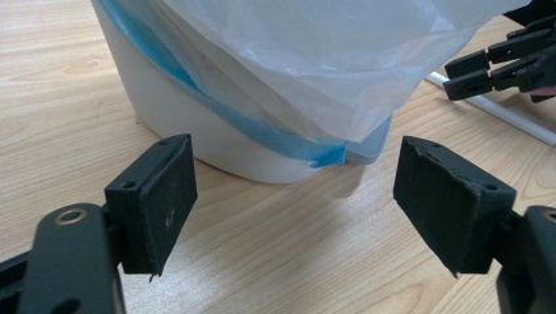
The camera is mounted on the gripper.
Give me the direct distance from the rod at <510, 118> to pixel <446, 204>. In the real scene, the rod at <510, 118> and pixel <446, 204> are separated by 0.307 meters, point to point.
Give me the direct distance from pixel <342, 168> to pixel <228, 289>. In the real scene, pixel <342, 168> and pixel <228, 289> are separated by 0.128 meters, point to point.
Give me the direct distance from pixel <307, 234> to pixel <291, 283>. In the real scene, pixel <307, 234> and pixel <291, 283> are separated by 0.034 meters, point to point.
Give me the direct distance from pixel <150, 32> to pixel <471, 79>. In the real scene, pixel <150, 32> and pixel <471, 79> are separated by 0.301 meters, point to point.
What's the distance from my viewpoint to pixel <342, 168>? Seen from the camera, pixel <342, 168> lies at a depth of 0.236 meters.
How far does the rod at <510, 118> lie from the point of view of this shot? The rod at <510, 118> is at a depth of 0.306 meters.
